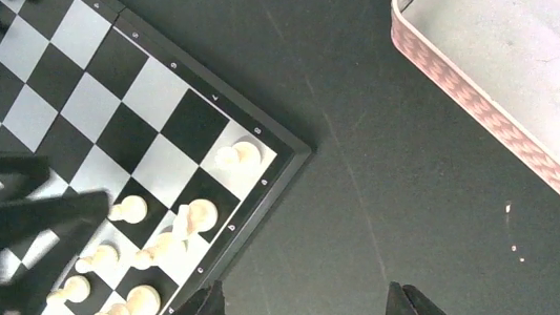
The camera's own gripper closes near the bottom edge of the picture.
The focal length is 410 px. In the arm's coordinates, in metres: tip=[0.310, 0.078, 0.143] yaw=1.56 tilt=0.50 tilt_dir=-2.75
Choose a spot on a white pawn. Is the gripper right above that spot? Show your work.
White pawn: pixel (131, 210)
Spot straight below the gripper: (356, 225)
Offset right in the image ≈ -0.127 m
Offset up in the image ≈ 0.008 m
Image right, in the arm's axes = (cos(yaw), sin(yaw)) = (cos(1.56), sin(1.56)) = (0.011, 1.000)
Image up, in the arm's axes = (-sin(yaw), cos(yaw)) = (-1.000, 0.011)
Move = offset right × image right + offset up × image up = -0.127 × (0.011, 1.000) + 0.008 × (-1.000, 0.011) = (-0.009, -0.127) m
Goal = tip + move = (0.310, 0.078) + (-0.009, -0.127) = (0.301, -0.049) m
Length of the move = √((-0.009)² + (-0.127)²) = 0.127 m
Lined up (within 0.02 m)? 0.127 ≥ 0.02, so no
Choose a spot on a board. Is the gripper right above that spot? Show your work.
Board: pixel (80, 85)
Spot straight below the gripper: (356, 225)
Offset right in the image ≈ -0.165 m
Offset up in the image ≈ 0.083 m
Image right, in the arm's axes = (cos(yaw), sin(yaw)) = (cos(1.56), sin(1.56)) = (0.011, 1.000)
Image up, in the arm's axes = (-sin(yaw), cos(yaw)) = (-1.000, 0.011)
Move = offset right × image right + offset up × image up = -0.165 × (0.011, 1.000) + 0.083 × (-1.000, 0.011) = (-0.085, -0.164) m
Goal = tip + move = (0.310, 0.078) + (-0.085, -0.164) = (0.225, -0.086) m
Length of the move = √((-0.085)² + (-0.164)²) = 0.185 m
Lined up (within 0.02 m)? 0.185 ≥ 0.02, so no
